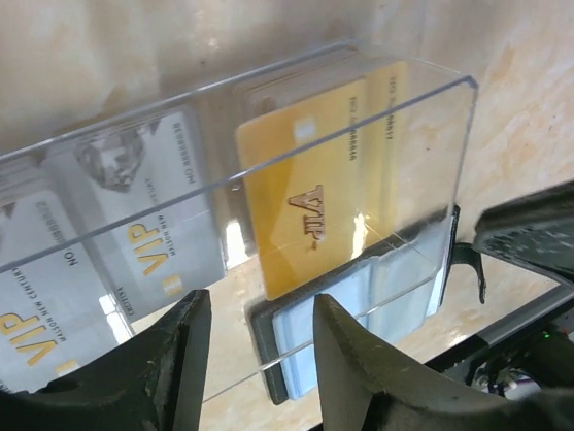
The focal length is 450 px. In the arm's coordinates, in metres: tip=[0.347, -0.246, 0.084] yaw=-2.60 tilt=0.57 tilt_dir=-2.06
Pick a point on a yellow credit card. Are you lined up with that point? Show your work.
Yellow credit card: pixel (304, 193)
Where the gripper would land: (195, 227)
Offset right in the image ≈ 0.037 m
Offset up in the image ≈ 0.019 m
Image right, in the arm's axes = (cos(yaw), sin(yaw)) = (cos(-2.60), sin(-2.60)) = (-0.857, -0.516)
Image up, in the arm's axes = (-sin(yaw), cos(yaw)) = (0.516, -0.857)
Move = offset right × image right + offset up × image up = 0.037 × (-0.857, -0.516) + 0.019 × (0.516, -0.857) = (-0.022, -0.035) m
Goal = tip + move = (0.347, -0.246) + (-0.022, -0.035) = (0.325, -0.281) m
Length of the move = √((-0.022)² + (-0.035)²) = 0.041 m
Lined up (within 0.02 m)? 0.041 ≥ 0.02, so no
